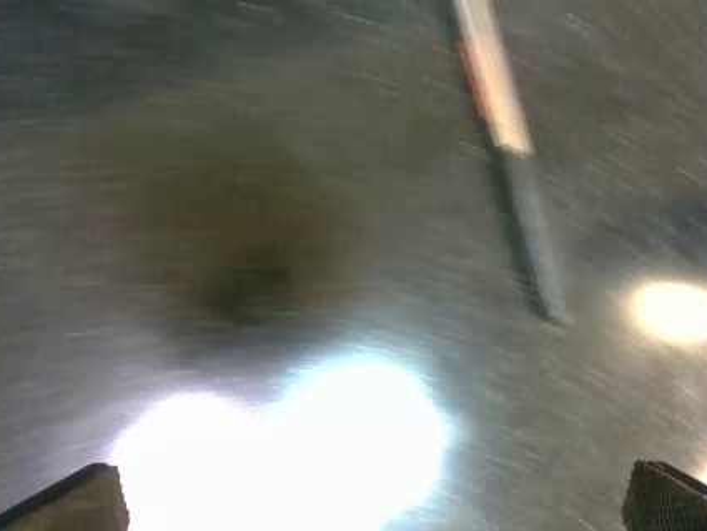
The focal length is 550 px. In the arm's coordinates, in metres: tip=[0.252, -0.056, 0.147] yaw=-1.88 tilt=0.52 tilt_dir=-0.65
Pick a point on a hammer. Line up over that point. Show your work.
Hammer: at (508, 158)
Spot straight below the gripper: (320, 373)
Gap right in the picture ≈ 0.080 m
Gap up in the picture ≈ 0.095 m
Picture right, in the arm's axes = (cos(yaw), sin(yaw)) = (cos(-1.88), sin(-1.88)) = (-0.304, -0.953)
Picture up, in the arm's axes = (-sin(yaw), cos(yaw)) = (0.953, -0.304)
Move = gap right × picture right + gap up × picture up = 0.080 × (-0.304, -0.953) + 0.095 × (0.953, -0.304) = (0.066, -0.105) m
Goal = tip + move = (0.252, -0.056) + (0.066, -0.105) = (0.318, -0.161) m
Length of the move = √(0.066² + (-0.105)²) = 0.124 m
Lined up before the move (within 0.02 m)? 0.124 ≥ 0.02, so no
